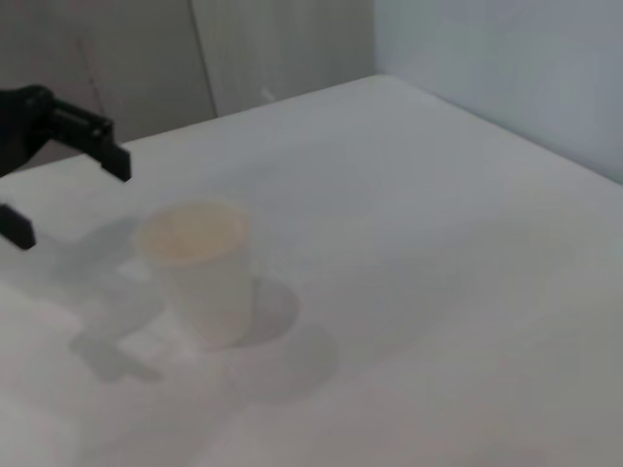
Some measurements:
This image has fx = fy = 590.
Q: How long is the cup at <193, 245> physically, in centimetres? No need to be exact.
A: 10
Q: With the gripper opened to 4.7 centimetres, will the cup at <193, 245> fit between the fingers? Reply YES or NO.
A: NO
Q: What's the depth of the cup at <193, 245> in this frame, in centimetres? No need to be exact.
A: 40
